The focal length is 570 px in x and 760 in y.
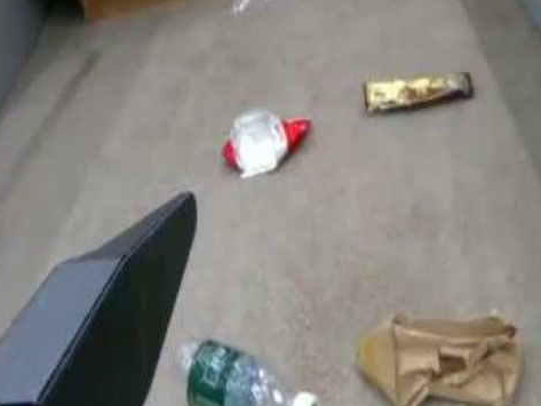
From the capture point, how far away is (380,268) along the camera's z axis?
767 mm

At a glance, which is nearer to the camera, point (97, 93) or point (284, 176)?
point (284, 176)

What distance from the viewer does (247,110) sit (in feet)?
3.856

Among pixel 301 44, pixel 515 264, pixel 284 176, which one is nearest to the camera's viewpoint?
pixel 515 264

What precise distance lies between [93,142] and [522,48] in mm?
890

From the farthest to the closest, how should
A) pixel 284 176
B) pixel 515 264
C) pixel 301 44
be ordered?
pixel 301 44
pixel 284 176
pixel 515 264

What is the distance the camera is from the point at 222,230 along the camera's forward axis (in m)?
0.925

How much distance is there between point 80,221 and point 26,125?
437 mm

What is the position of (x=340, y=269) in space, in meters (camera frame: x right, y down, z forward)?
(0.098, 0.068, 0.787)

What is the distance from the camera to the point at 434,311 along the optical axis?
687mm

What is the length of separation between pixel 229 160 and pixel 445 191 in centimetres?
39.7

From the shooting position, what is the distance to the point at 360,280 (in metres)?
0.762

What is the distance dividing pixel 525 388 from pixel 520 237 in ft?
0.630

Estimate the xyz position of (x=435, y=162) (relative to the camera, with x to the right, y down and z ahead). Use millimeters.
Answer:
(266, -47, 885)

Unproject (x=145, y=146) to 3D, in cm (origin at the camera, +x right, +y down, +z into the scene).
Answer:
(-24.1, -8.7, 118.4)

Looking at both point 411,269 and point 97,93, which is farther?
point 97,93

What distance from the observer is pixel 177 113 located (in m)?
1.242

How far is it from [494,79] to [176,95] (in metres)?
0.693

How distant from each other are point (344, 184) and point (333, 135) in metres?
0.130

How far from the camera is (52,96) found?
147.8 cm

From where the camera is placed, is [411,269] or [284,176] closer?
[411,269]

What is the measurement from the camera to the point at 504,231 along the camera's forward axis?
0.739m

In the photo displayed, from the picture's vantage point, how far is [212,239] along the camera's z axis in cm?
91.9
